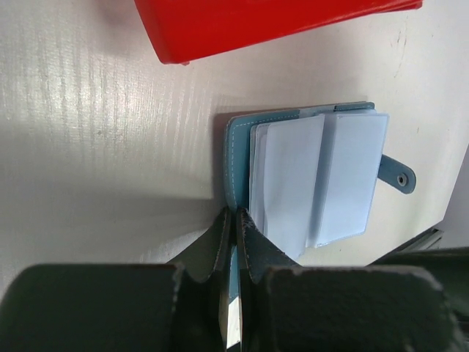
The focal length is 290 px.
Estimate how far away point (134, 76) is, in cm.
9.3
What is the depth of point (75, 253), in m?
0.097
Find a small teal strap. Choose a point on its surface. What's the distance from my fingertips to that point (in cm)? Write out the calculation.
Where the fingertips would meet: pixel (233, 213), depth ≈ 14.9 cm
Small teal strap: pixel (398, 175), depth ≈ 21.2 cm
Ahead = object depth - fingertip depth = 21.2 - 14.9 = 6.3 cm
Right of the fingertips ≈ 12.2 cm
Down from the fingertips ≈ -2.1 cm
Total distance = √(ahead² + right² + down²) = √(6.3² + 12.2² + (-2.1)²) = 13.9 cm
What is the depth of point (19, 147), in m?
0.078
